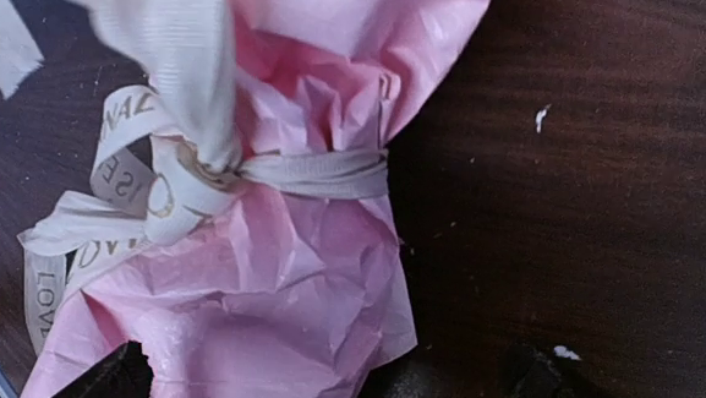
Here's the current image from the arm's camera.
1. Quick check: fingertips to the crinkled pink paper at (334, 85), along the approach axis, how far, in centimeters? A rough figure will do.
Approximately 3 centimeters.
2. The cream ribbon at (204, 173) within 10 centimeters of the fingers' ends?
Yes.
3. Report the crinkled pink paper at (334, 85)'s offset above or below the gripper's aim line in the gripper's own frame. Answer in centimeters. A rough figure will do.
Up 6 centimeters.
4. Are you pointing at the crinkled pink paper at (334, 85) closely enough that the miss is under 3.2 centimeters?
No.
